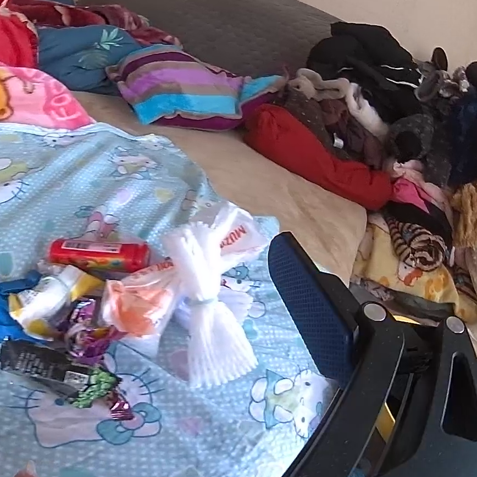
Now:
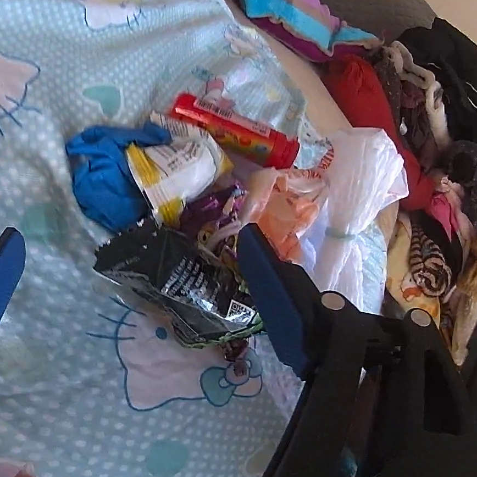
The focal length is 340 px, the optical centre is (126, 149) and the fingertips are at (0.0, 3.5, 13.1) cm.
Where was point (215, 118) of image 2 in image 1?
[78, 252]
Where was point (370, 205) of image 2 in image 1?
[209, 274]
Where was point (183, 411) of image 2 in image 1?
[84, 448]
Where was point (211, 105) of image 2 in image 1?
[81, 240]
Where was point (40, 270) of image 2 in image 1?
out of view
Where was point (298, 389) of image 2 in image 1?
[213, 424]
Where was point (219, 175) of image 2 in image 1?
[80, 293]
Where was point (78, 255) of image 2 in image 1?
out of view
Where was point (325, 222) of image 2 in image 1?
[182, 297]
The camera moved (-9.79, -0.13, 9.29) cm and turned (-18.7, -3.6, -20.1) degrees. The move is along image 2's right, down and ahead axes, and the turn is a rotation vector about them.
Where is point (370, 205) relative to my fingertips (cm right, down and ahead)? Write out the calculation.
In image 1: (209, 274)
Lens distortion: too large to triangulate
Estimated depth ≈ 17.0 cm
Right of the camera ≈ 15.2 cm
Down from the camera ≈ 3.5 cm
Offset = (right, down, depth) - fingertips = (15.2, 3.5, 17.0) - (0.0, 3.5, 13.1) = (15.2, 0.0, 3.9) cm
Between the fingers? no
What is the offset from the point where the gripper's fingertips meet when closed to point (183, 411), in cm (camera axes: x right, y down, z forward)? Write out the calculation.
In image 1: (84, 448)
Lens distortion: too large to triangulate
Estimated depth ≈ 11.8 cm
Right of the camera ≈ 2.6 cm
Down from the camera ≈ 11.9 cm
Offset = (right, down, depth) - fingertips = (2.6, 11.9, 11.8) - (0.0, 3.5, 13.1) = (2.6, 8.4, -1.3) cm
Between the fingers? no
